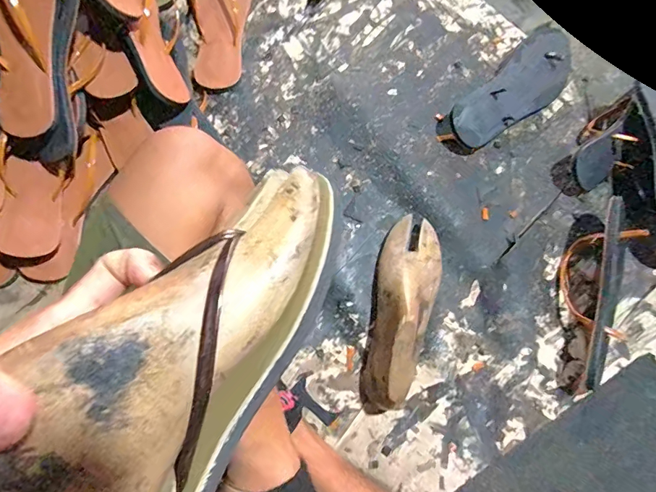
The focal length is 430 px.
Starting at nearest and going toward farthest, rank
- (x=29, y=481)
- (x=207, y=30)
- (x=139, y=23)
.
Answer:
1. (x=29, y=481)
2. (x=139, y=23)
3. (x=207, y=30)

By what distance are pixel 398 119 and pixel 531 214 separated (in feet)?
0.770

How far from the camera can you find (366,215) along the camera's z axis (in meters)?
0.603

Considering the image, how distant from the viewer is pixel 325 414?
53.9 cm

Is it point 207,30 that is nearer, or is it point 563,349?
point 563,349

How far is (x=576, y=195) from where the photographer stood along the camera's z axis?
0.617 metres

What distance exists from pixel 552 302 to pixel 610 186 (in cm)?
19.1

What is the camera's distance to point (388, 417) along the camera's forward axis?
1.785 feet

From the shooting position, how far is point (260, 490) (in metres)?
0.410

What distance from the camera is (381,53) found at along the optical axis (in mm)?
670

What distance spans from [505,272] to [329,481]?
0.342 meters

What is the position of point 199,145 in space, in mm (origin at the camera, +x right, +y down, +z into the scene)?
(-122, -96, 408)

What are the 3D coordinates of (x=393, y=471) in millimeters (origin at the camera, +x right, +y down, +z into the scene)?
(80, 274, 523)

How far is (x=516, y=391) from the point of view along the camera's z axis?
21.31 inches

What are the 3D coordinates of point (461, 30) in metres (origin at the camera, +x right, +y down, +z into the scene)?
(0.211, -0.341, 0.682)

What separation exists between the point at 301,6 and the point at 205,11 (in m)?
0.149

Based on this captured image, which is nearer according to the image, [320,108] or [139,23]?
[139,23]

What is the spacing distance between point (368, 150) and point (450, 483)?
447 mm

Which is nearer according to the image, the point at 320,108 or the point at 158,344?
the point at 158,344

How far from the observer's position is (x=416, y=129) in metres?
0.634

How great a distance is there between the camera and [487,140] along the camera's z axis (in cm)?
62.7

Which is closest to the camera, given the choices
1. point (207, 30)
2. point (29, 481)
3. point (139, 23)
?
point (29, 481)

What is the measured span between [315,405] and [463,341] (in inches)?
8.26
